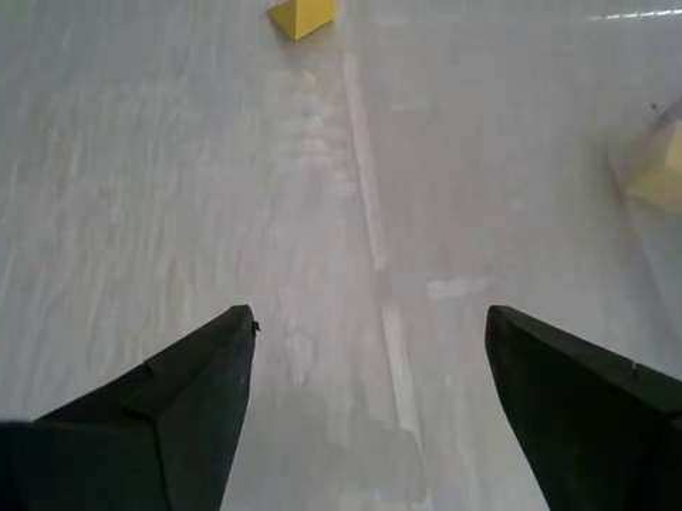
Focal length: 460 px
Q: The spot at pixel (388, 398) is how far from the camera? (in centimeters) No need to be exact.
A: 21 centimeters.
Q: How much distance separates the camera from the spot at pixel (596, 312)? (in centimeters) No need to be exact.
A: 23 centimeters.
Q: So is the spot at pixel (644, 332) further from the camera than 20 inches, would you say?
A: No.
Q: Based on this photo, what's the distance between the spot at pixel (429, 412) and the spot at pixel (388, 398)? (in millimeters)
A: 19 millimeters.
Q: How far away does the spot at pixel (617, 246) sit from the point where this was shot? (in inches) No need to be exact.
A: 10 inches.
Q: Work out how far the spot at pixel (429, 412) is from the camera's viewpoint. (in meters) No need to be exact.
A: 0.21 meters.
